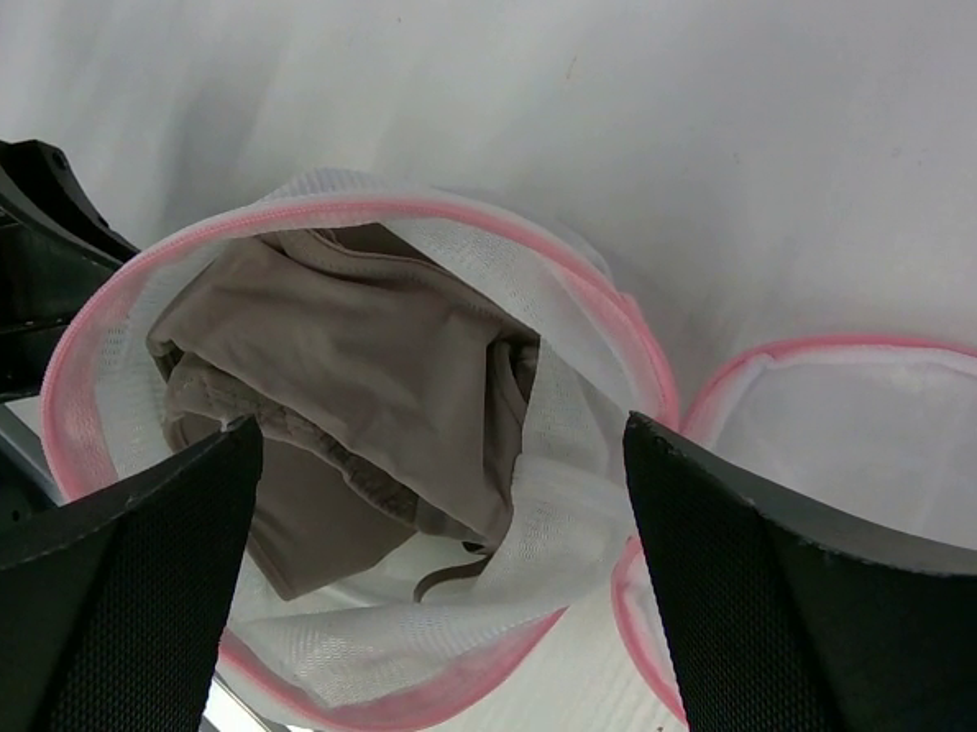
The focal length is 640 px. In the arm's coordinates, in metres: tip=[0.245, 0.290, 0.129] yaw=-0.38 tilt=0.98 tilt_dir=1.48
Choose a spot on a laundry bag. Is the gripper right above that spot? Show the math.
Laundry bag: pixel (344, 657)
Where the gripper would land: (486, 419)
Error right in the picture ≈ -0.033 m
Error up in the picture ≈ -0.063 m
Picture right, in the arm's axes = (cos(yaw), sin(yaw)) = (cos(-0.38), sin(-0.38)) = (0.929, -0.371)
Picture up, in the arm's axes = (-sin(yaw), cos(yaw)) = (0.371, 0.929)
Move = error right × picture right + error up × picture up = -0.033 × (0.929, -0.371) + (-0.063) × (0.371, 0.929) = (-0.054, -0.046) m
New position = tip + move = (0.245, 0.290) + (-0.054, -0.046) = (0.191, 0.244) m
Length of the move = √((-0.054)² + (-0.046)²) = 0.071 m
Lined up (within 0.02 m)? 0.071 ≥ 0.02, so no
